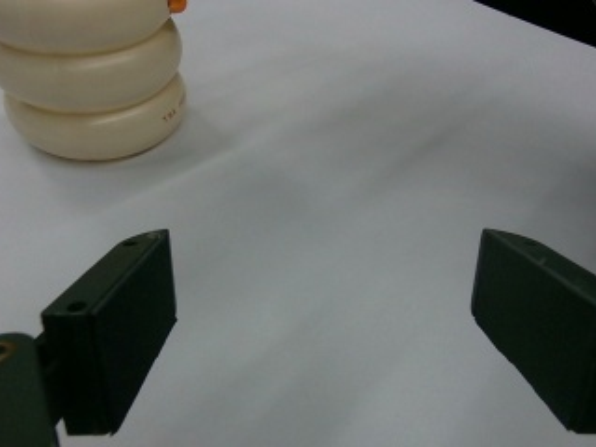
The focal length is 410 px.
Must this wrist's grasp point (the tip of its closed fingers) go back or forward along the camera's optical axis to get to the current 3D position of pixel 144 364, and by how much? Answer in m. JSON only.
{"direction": "back", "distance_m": 0.032}

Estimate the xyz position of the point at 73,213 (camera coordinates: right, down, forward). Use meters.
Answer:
(-0.118, -0.005, 0.210)

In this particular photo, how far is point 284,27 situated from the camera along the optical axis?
0.40m

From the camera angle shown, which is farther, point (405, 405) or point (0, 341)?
point (405, 405)

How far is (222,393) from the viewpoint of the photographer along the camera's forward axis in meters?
0.16

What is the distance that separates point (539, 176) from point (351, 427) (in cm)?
22.4

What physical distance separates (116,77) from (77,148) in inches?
1.99

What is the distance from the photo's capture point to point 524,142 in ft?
1.01

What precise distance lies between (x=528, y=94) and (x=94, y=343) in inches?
15.71

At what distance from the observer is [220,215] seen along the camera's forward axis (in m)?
0.22

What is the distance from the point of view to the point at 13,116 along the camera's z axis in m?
0.22

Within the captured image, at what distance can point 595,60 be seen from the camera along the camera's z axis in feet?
1.36

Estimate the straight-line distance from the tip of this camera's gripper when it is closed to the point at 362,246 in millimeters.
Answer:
110

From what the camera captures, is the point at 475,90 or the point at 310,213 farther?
the point at 475,90

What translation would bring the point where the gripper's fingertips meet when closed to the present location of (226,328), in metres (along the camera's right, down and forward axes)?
(-0.040, 0.039, 0.064)

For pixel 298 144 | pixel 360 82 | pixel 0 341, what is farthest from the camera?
pixel 360 82

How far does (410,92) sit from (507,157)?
9.6 centimetres

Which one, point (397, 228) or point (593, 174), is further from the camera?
point (593, 174)

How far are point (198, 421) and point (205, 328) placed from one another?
3.8cm

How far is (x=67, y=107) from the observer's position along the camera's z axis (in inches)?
8.03

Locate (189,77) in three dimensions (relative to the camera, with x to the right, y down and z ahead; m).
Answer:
(-0.085, -0.113, 0.312)

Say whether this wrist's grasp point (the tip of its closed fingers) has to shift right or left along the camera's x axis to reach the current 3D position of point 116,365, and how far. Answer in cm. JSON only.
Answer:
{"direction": "left", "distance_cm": 4.0}

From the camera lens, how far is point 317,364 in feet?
0.57

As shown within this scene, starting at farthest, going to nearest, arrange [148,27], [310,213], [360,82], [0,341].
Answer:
1. [360,82]
2. [310,213]
3. [148,27]
4. [0,341]

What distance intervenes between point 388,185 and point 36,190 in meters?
0.20

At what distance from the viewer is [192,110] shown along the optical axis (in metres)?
0.28

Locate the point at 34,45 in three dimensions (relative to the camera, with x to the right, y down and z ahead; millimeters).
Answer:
(-119, -81, 180)
